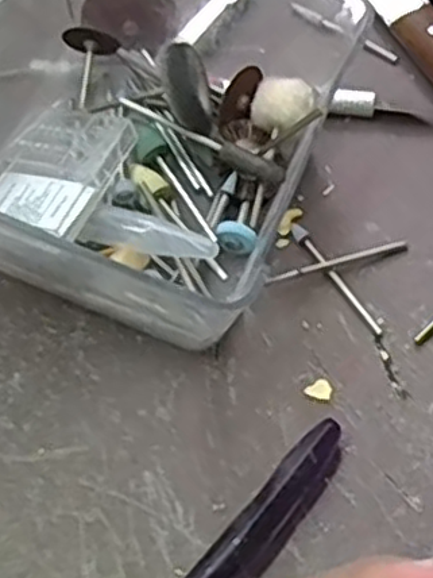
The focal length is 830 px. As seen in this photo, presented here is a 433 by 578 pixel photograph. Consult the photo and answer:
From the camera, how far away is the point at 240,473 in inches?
8.70

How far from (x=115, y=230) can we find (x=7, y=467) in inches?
2.71

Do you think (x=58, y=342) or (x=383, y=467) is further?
(x=58, y=342)

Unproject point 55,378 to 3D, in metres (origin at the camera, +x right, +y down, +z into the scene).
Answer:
(-0.045, 0.025, 0.239)

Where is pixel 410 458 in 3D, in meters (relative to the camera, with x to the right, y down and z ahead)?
(0.050, 0.044, 0.217)

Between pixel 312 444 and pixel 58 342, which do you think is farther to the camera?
pixel 58 342

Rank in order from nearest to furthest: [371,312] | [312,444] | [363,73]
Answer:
[312,444], [371,312], [363,73]

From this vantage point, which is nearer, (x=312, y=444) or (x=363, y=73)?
(x=312, y=444)

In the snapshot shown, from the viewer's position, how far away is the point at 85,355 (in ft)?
0.790

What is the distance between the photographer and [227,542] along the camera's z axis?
20.3 cm

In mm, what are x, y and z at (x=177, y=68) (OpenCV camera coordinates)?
(-11, -62, 229)

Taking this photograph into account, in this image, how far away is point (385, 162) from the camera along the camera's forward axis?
255mm

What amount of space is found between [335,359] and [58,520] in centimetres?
8.3

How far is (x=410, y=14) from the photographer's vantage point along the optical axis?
0.265 metres

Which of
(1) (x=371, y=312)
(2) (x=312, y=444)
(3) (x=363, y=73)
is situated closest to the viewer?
(2) (x=312, y=444)

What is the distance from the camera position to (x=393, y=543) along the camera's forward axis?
20.9 centimetres

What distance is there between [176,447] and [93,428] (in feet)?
0.077

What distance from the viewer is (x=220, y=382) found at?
9.16 inches

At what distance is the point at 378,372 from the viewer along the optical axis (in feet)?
0.747

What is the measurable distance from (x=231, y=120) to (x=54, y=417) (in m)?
0.098

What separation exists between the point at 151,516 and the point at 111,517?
0.011 metres

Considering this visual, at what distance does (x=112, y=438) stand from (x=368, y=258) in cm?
8.8

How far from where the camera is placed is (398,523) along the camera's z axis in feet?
0.692
